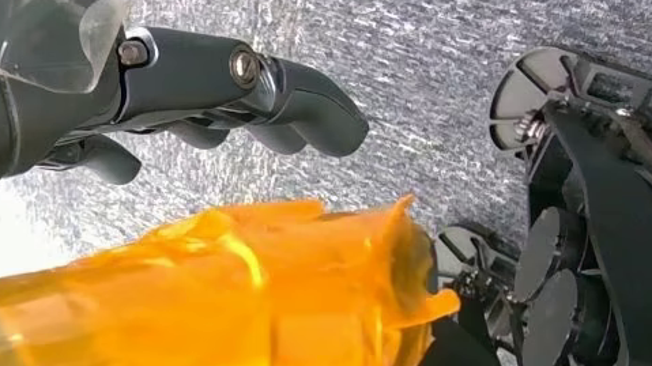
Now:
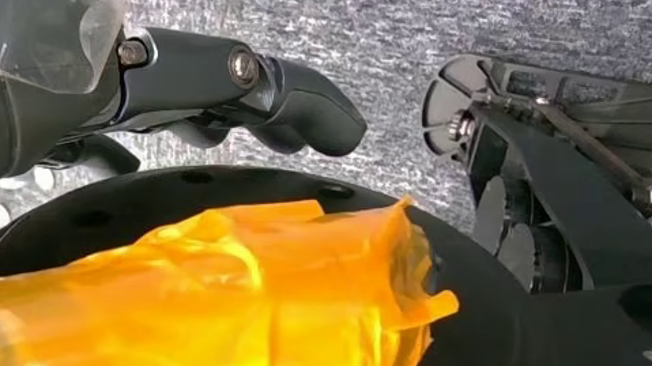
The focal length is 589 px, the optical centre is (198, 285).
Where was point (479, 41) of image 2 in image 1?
[568, 32]
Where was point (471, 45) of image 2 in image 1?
[558, 36]
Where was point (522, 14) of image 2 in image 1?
[620, 8]
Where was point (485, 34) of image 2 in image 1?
[575, 26]
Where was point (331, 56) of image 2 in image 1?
[404, 28]
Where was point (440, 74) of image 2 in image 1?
[517, 64]
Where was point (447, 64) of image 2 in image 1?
[527, 55]
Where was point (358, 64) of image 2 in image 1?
[431, 41]
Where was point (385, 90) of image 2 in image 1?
[456, 72]
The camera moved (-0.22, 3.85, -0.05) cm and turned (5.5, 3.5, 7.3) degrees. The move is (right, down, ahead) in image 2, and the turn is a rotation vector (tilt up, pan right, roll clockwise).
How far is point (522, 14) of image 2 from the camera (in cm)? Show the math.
In image 1: (620, 8)
Lens distortion: small
With the camera's turn undone = (620, 8) rotated by (-5.5, -3.5, -7.3) degrees = (520, 39)
Parallax in y = 39 - 14 = 25 px
Pixels from centre = 39 - 285 = -246 px
Depth = (focal length · move down - pixels from centre · move ahead) / parallax = (589 · 3.85 - (-246) · (-0.05)) / 25 = (2267.65 - 12.3) / 25 = 2255.35 / 25 = 90.2 cm
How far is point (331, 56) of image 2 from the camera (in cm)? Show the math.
In image 1: (404, 28)
Lens distortion: small
With the camera's turn undone = (404, 28) rotated by (-5.5, -3.5, -7.3) degrees = (329, 76)
Parallax in y = 76 - 56 = 20 px
Pixels from centre = 76 - 285 = -209 px
Depth = (focal length · move down - pixels from centre · move ahead) / parallax = (589 · 3.85 - (-209) · (-0.05)) / 20 = (2267.65 - 10.45) / 20 = 2257.2 / 20 = 112.9 cm
